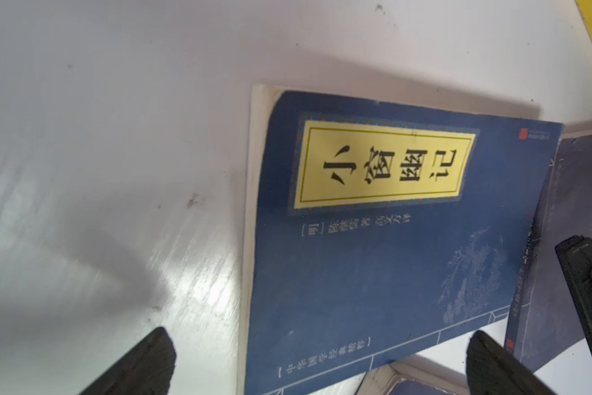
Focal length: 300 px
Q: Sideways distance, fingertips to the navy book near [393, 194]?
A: Maybe 32 mm right.
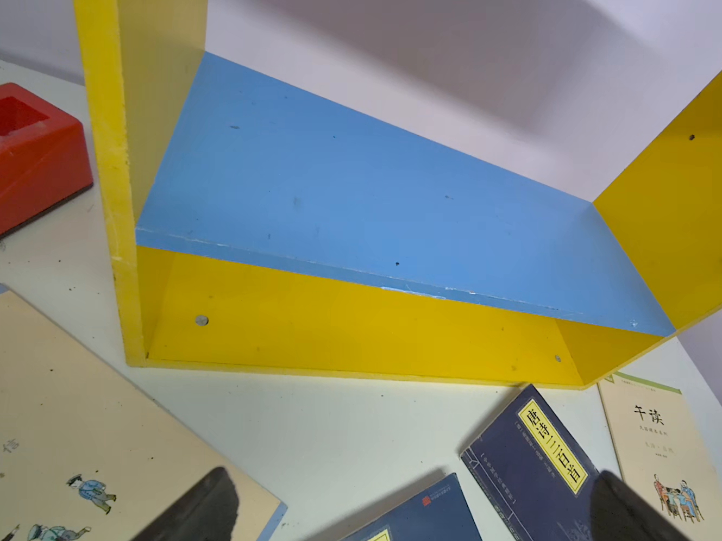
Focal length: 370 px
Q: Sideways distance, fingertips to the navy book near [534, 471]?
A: Maybe 125 mm right.
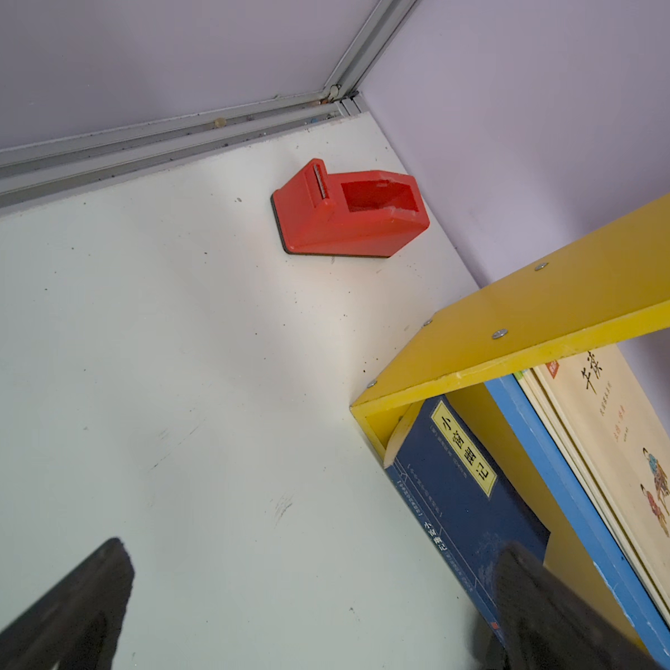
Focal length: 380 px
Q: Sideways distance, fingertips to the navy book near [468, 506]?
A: Maybe 149 mm right.
